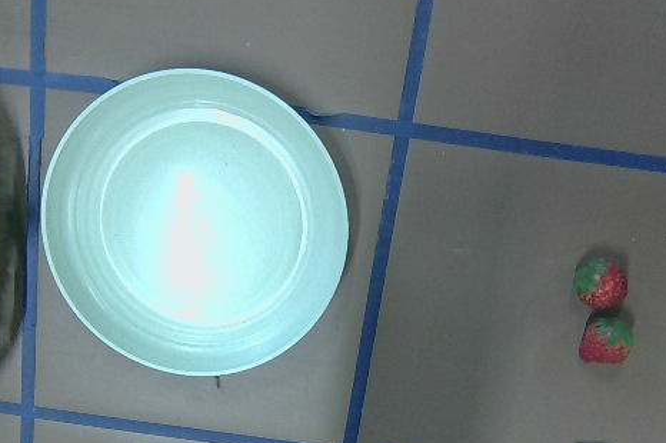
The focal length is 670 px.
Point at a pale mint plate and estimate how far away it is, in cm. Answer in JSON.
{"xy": [196, 207], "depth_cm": 44.1}
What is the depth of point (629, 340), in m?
0.438
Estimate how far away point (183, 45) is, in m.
0.420
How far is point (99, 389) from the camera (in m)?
0.483
